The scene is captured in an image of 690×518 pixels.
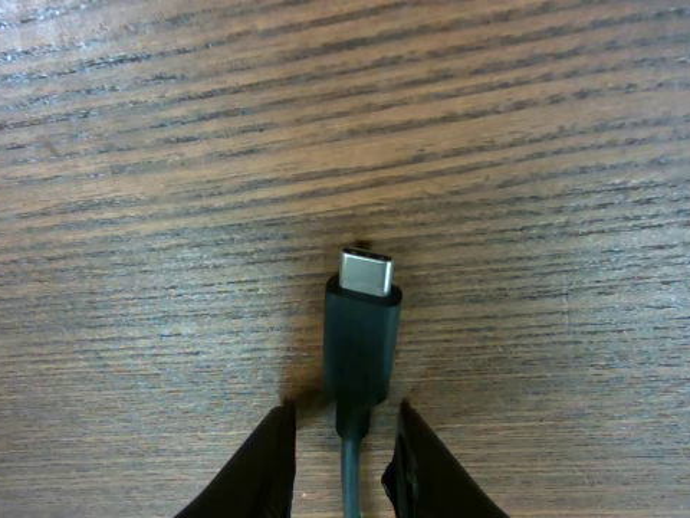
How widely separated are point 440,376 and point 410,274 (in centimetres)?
2.5

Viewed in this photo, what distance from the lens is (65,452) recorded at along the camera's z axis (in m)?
0.11

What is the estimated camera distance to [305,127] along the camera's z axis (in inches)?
2.58

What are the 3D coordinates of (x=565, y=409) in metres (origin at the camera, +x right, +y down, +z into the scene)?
(0.044, 0.030, 0.093)

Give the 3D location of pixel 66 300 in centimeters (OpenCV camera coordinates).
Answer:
(-5.1, 0.7, 8.4)

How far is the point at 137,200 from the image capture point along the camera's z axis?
7.3 centimetres

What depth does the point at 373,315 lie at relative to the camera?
77 millimetres

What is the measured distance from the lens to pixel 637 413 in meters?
0.09

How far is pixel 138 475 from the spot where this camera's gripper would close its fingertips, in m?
0.06

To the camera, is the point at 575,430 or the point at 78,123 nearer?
the point at 78,123

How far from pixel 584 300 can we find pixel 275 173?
56 millimetres

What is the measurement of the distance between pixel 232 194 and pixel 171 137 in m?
0.01

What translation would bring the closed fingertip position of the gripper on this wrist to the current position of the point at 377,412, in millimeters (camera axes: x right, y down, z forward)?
(7, -3, 1)

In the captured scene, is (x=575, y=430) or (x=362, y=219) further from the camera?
(x=575, y=430)

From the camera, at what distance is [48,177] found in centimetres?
7.1

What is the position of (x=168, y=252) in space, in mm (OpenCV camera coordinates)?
(-29, -1, 78)

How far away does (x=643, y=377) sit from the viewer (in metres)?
0.09

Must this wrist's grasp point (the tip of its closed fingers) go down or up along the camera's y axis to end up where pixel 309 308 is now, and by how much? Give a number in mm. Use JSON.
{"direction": "up", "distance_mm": 26}

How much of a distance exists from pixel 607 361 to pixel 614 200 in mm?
34

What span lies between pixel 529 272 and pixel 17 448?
0.395 ft

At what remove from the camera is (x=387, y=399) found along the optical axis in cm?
9.4

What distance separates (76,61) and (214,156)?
2.1 cm

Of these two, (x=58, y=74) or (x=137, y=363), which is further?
(x=137, y=363)

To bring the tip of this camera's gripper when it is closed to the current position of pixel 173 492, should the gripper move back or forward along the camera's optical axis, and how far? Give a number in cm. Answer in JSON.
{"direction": "forward", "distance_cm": 2.1}

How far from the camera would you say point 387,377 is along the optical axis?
0.282 ft
